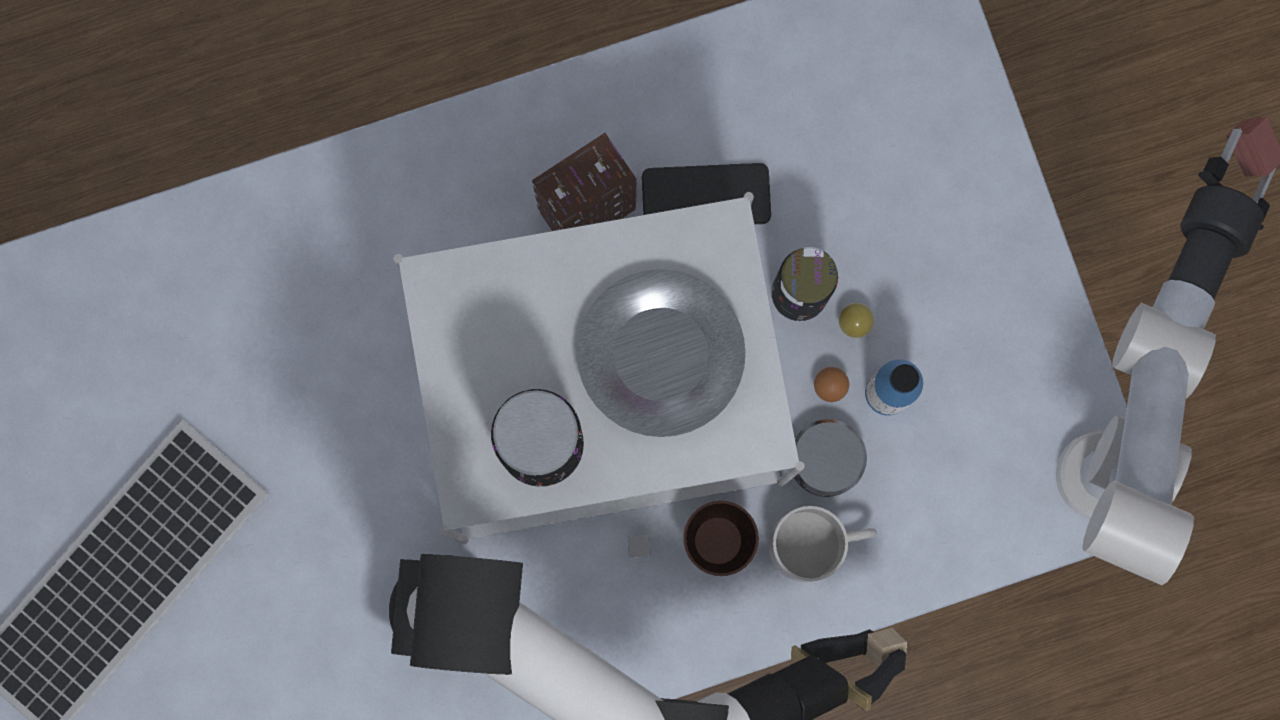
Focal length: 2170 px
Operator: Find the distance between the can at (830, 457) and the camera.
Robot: The camera is separated from the can at (830, 457) by 241 cm.
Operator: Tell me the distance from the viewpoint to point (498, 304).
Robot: Measured from the camera, point (498, 304) is 218 cm away.
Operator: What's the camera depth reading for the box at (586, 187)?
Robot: The z-distance from the camera to the box at (586, 187) is 230 cm.
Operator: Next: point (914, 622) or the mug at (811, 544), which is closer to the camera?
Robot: Between point (914, 622) and the mug at (811, 544), the one closer to the camera is the mug at (811, 544).
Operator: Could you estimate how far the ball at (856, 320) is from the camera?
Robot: The camera is separated from the ball at (856, 320) by 242 cm.
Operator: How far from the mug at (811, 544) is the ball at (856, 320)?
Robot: Measured in 3D, the distance from the ball at (856, 320) to the mug at (811, 544) is 26 cm.
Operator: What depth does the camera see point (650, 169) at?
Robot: Relative to the camera, point (650, 169) sits at a depth of 247 cm.
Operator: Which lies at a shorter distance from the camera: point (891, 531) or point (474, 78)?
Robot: Of point (891, 531) and point (474, 78), the lower depth value goes to point (891, 531).
